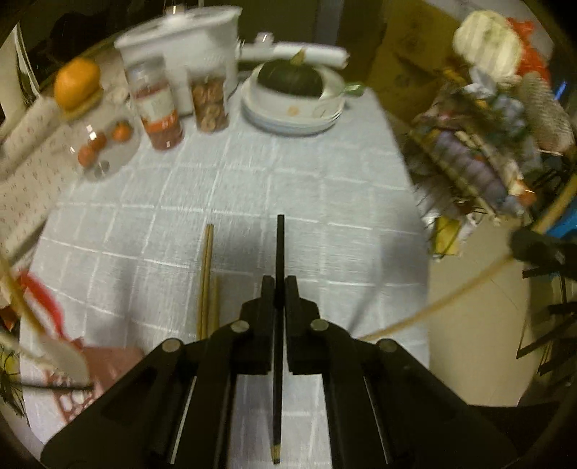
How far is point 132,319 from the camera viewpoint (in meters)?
0.188

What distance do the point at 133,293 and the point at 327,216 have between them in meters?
0.246

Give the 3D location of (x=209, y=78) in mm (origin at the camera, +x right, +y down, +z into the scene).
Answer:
(-96, -206, 246)

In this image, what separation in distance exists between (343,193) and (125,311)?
1.002 feet

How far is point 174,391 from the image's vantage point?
0.047 meters

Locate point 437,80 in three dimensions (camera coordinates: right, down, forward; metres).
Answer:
(0.640, -0.589, 0.569)

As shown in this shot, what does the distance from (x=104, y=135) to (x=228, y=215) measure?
248mm

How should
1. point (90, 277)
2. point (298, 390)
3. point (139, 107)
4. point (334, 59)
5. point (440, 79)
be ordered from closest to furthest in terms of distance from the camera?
point (298, 390), point (90, 277), point (139, 107), point (334, 59), point (440, 79)

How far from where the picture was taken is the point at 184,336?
7.46 inches

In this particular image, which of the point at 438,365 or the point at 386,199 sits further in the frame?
the point at 438,365

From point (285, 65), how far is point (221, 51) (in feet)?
0.367

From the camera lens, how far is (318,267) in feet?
0.770

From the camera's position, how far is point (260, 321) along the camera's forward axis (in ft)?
0.251

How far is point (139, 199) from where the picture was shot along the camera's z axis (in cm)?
25.7

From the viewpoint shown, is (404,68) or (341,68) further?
(404,68)

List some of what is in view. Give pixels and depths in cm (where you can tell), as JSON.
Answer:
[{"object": "desk", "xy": [325, 202], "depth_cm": 27.4}, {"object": "black chopstick", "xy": [280, 249]}]

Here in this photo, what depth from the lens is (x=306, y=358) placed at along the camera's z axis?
0.060 m

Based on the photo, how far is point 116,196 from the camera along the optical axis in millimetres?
257
